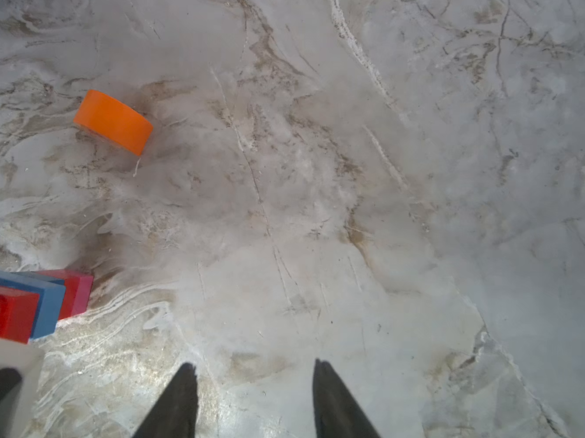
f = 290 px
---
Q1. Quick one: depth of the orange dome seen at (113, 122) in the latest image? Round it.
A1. 24 centimetres

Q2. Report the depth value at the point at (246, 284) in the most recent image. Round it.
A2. 27 centimetres

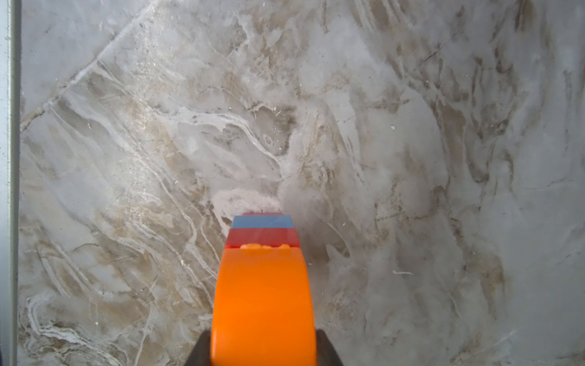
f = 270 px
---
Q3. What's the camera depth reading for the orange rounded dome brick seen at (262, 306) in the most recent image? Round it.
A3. 8 centimetres

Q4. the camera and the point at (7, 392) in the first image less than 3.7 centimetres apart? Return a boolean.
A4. False

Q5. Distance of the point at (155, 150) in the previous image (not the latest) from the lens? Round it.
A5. 27 centimetres

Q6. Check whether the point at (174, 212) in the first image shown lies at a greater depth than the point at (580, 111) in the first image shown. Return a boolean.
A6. False

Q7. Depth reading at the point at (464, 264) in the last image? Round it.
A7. 23 centimetres

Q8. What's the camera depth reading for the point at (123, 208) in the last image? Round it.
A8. 19 centimetres

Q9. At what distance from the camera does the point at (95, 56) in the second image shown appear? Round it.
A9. 17 centimetres

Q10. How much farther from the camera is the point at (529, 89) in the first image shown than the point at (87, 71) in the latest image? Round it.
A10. 13 centimetres

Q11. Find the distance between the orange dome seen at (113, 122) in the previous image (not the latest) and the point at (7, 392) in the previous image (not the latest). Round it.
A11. 21 centimetres

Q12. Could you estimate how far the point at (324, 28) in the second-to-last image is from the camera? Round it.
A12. 30 centimetres

